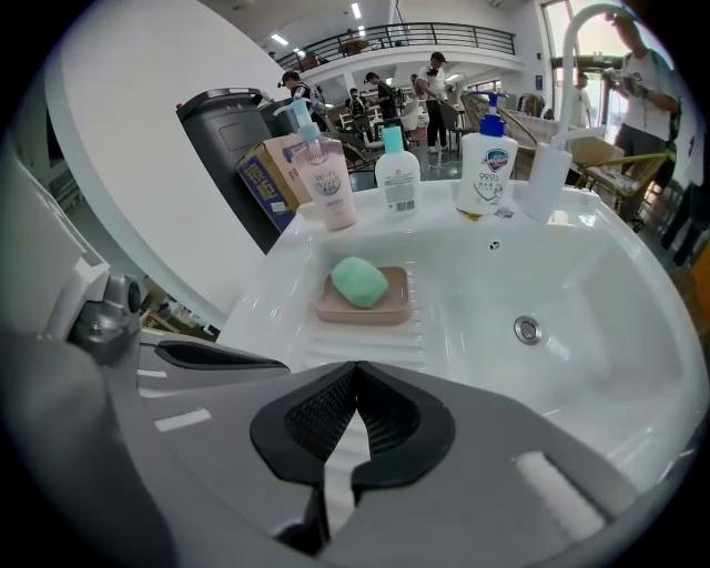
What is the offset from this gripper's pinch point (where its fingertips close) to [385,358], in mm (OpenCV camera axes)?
(35, 33, 67)

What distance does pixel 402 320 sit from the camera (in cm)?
19.6

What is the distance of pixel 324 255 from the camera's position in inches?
10.81

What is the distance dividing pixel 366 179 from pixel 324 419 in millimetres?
2204

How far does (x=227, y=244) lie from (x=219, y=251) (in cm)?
3.6

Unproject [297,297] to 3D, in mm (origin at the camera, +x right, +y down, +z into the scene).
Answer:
(-86, 24, 226)

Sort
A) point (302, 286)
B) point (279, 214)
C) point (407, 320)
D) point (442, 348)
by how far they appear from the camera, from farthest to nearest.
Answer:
point (279, 214)
point (302, 286)
point (407, 320)
point (442, 348)

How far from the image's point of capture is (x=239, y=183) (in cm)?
55.3

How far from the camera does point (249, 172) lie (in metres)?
0.517

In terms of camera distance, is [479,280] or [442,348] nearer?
[442,348]

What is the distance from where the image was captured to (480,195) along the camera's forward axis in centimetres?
19.6

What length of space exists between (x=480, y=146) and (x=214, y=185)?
58.3cm

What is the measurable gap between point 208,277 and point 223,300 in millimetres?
71

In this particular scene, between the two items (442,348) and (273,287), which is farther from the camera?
(273,287)

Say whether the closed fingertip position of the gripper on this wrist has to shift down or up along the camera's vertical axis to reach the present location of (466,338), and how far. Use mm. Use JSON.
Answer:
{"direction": "down", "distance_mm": 40}

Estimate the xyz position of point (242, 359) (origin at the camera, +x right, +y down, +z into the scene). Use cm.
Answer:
(-8.6, 5.9, 10.3)

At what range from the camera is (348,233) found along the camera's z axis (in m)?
0.269

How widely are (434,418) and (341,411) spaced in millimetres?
57

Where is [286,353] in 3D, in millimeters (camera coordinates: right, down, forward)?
(-89, 89, 186)

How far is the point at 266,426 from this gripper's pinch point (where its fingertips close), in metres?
0.070

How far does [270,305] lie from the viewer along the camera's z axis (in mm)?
200

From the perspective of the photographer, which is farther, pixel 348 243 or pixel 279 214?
pixel 279 214

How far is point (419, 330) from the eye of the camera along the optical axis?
7.41 inches

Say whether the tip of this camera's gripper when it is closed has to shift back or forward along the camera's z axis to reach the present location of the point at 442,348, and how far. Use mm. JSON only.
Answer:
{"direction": "forward", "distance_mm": 65}

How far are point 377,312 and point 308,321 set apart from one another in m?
0.095

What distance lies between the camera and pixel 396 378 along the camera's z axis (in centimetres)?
7.4

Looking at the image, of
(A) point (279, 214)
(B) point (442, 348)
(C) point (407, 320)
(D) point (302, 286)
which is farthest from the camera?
(A) point (279, 214)
